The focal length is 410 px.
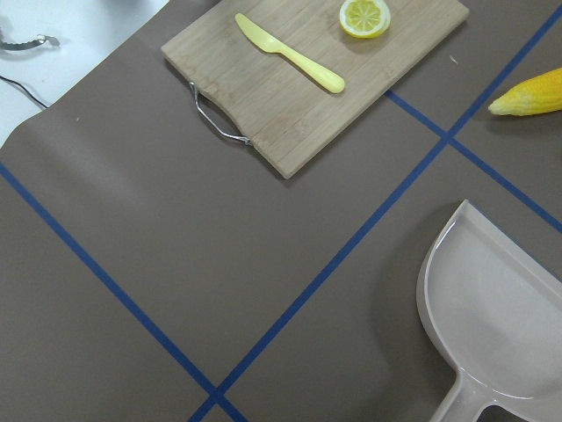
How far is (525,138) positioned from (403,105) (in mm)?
154

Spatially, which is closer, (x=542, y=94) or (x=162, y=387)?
(x=162, y=387)

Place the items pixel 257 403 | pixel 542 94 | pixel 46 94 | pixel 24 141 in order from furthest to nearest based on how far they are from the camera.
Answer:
pixel 46 94 > pixel 24 141 > pixel 542 94 > pixel 257 403

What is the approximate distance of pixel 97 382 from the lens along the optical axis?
0.44m

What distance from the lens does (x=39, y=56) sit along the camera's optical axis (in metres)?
0.59

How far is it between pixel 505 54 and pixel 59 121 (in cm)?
58.0

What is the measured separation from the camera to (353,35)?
0.51m

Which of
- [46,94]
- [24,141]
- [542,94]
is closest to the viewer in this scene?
[542,94]

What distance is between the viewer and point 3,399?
437 mm

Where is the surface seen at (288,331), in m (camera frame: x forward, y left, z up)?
(0.450, -0.008, -0.130)

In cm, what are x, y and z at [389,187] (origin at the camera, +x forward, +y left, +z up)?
(48.8, -12.9, 3.1)

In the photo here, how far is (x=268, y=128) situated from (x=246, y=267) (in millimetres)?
169

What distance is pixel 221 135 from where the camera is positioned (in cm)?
50.8

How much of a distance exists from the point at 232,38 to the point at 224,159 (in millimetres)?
162

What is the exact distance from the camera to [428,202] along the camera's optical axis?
0.48 m

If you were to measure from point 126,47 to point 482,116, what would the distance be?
1.534ft

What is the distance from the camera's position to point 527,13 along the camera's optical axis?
0.55m

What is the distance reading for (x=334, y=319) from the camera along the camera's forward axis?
0.45 m

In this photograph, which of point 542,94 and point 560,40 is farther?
point 560,40

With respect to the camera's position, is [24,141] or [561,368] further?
[24,141]

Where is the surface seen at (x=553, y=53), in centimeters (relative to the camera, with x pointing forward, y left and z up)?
(53.0, -35.5, 20.9)

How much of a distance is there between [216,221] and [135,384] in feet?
0.65

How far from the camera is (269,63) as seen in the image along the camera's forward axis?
1.696 feet
